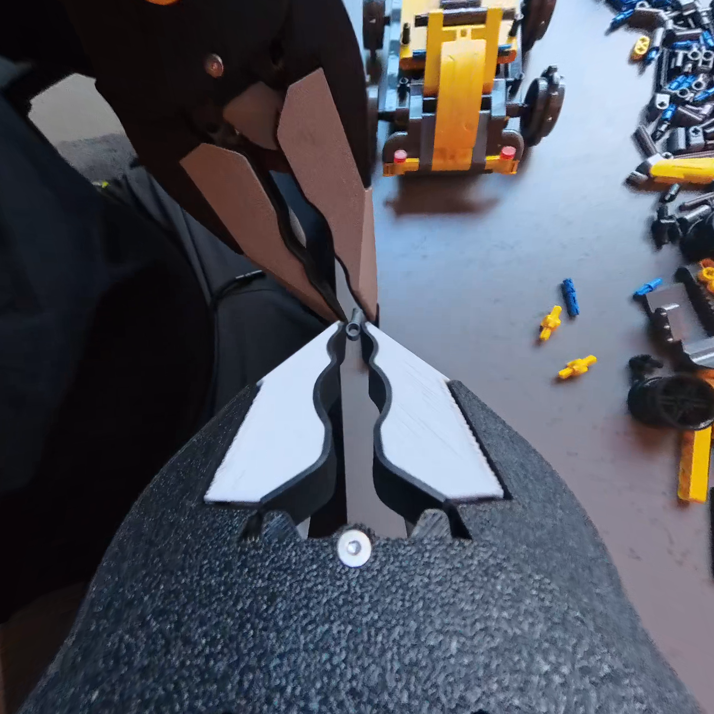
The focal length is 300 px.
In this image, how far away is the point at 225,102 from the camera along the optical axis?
0.114 metres

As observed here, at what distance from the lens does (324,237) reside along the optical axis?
0.238 m

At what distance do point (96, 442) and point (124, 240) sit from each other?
0.146m

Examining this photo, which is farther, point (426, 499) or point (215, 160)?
point (215, 160)

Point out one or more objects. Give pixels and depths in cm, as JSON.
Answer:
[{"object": "grey table", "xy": [463, 270], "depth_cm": 20.4}, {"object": "black wheel", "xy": [672, 402], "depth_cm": 16.3}, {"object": "small black pin", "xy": [352, 329], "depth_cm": 14.7}]

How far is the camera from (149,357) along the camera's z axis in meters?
0.229

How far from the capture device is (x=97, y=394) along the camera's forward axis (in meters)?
0.198

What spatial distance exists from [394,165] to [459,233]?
62mm

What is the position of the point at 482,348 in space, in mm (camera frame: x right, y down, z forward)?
(81, -5, 195)

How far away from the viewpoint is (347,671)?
39 millimetres

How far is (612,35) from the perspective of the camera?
22.1 centimetres

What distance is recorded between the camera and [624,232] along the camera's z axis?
0.197 m

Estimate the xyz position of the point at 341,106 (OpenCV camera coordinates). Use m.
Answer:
(-0.005, -0.091, 0.108)

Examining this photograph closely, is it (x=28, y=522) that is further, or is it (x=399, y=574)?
(x=28, y=522)

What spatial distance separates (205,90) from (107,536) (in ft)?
1.105

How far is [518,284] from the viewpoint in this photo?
199 millimetres

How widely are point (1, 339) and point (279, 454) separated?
0.651 ft

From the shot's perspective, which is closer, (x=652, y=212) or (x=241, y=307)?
(x=652, y=212)
